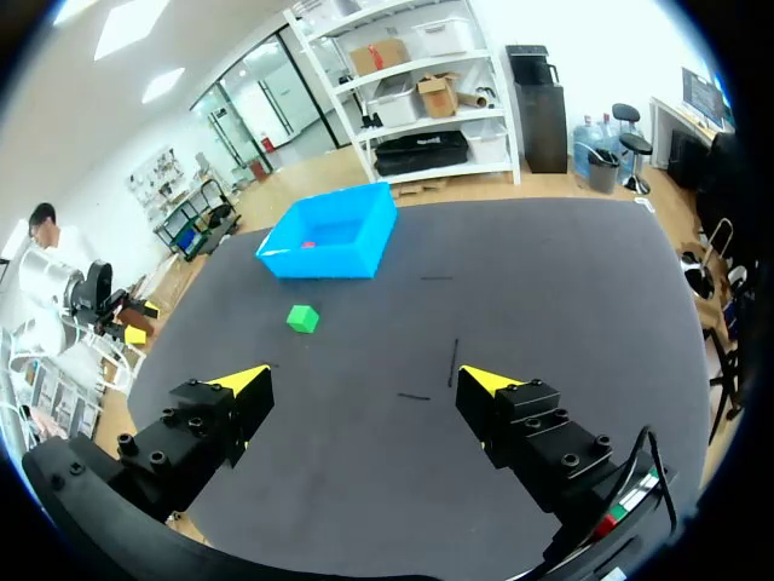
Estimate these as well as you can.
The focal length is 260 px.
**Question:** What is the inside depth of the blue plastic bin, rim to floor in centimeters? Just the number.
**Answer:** 7

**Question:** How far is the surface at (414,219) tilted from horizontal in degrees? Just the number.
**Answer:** 0

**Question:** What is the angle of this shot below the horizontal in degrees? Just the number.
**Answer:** 47

